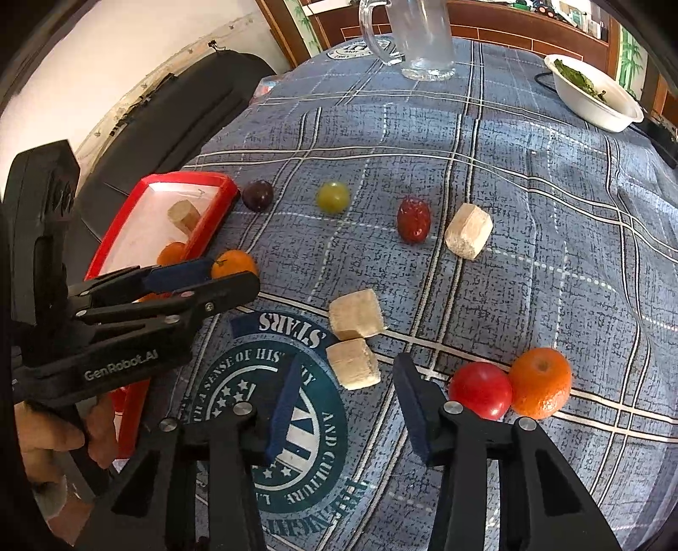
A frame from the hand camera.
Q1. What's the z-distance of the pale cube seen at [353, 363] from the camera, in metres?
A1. Approx. 0.12 metres

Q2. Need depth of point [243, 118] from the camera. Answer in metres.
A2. Approx. 0.32 metres

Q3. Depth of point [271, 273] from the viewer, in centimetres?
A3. Approx. 18 centimetres

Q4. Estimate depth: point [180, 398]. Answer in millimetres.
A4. Approx. 164 millimetres

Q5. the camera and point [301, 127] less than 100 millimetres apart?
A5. No

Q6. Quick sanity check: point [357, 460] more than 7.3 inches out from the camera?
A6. No

